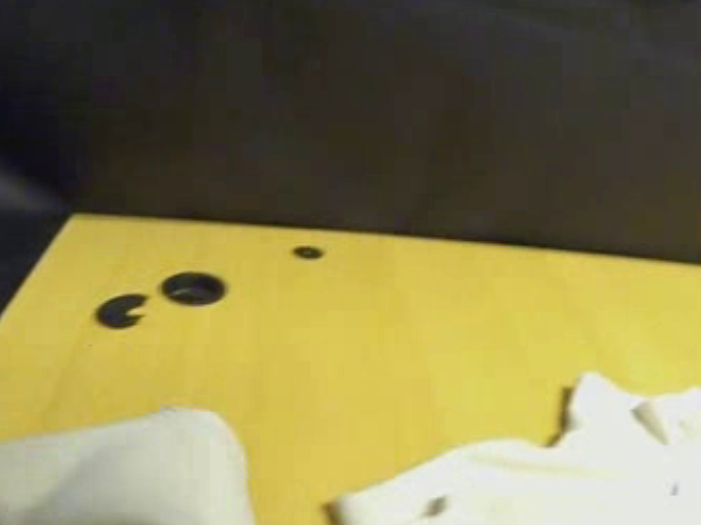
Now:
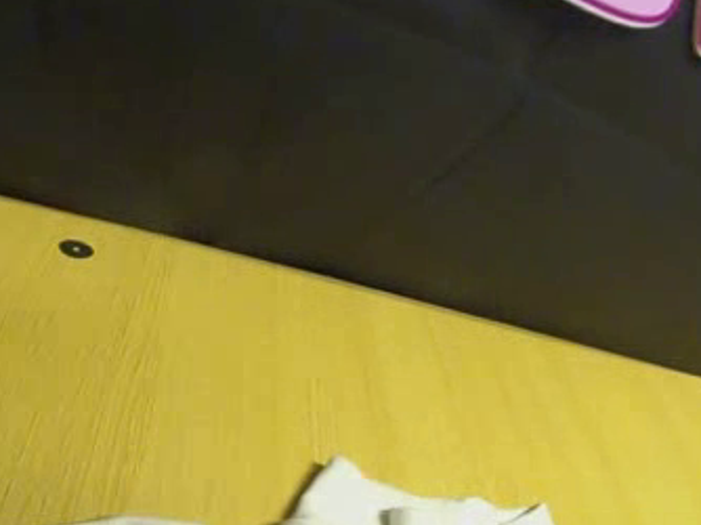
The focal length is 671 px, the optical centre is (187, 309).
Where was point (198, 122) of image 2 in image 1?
[400, 126]
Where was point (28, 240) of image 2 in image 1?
[266, 251]
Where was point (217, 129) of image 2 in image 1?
[417, 129]
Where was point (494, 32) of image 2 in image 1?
[608, 12]
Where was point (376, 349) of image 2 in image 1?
[579, 294]
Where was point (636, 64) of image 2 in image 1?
out of view
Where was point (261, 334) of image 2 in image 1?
[490, 294]
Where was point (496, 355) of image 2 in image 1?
[668, 287]
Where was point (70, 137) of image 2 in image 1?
[293, 156]
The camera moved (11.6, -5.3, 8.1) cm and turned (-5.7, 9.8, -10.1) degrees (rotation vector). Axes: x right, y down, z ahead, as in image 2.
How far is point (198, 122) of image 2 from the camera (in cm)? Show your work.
In image 1: (400, 126)
Lens distortion: too large to triangulate
Estimated depth ≈ 46.1 cm
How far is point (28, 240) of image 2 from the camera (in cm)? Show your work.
In image 1: (266, 251)
Lens distortion: too large to triangulate
Estimated depth ≈ 53.1 cm
